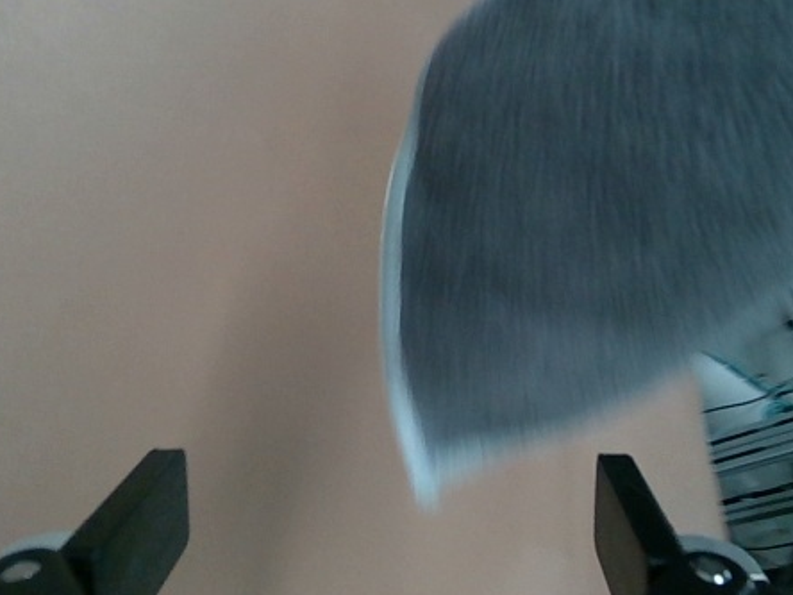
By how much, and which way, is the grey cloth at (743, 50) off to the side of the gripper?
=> Maybe 8 centimeters to the right.
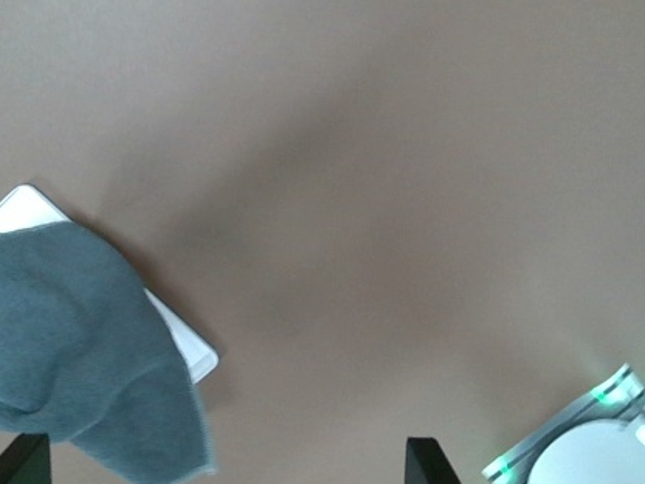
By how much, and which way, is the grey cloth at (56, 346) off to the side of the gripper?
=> Maybe 14 centimeters to the left.
